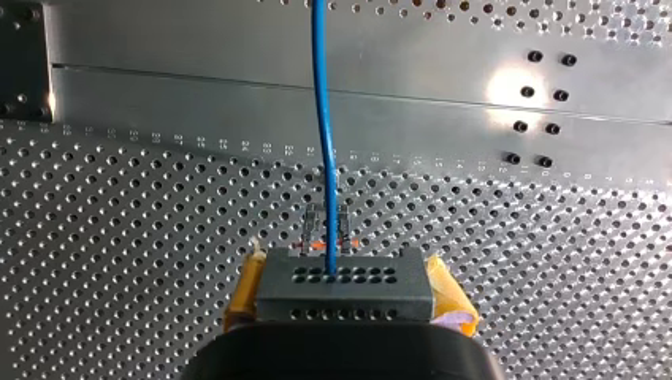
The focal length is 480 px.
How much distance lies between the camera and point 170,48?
40.9 centimetres

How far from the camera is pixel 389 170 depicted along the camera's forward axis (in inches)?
17.49

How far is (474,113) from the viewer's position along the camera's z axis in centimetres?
42.9

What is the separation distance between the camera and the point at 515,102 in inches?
16.78

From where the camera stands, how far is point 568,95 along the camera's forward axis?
42.0 centimetres

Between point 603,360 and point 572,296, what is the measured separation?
8.8 centimetres

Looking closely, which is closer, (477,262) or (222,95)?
(222,95)

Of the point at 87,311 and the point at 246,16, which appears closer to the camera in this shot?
the point at 246,16

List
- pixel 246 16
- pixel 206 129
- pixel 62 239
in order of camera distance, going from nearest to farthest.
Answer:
1. pixel 246 16
2. pixel 206 129
3. pixel 62 239

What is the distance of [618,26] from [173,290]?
0.474m

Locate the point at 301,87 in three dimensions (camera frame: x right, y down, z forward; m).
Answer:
(-0.032, -0.102, 0.421)

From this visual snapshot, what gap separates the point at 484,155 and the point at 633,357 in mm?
282

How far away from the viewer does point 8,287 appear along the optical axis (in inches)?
18.70

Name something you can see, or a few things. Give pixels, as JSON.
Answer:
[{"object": "blue cable", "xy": [325, 143]}, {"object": "connector", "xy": [344, 293]}]

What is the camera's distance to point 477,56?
414 millimetres

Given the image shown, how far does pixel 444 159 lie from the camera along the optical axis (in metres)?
0.442

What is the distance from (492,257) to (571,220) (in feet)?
0.268

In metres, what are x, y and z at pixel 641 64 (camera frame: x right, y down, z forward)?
(0.265, -0.122, 0.418)
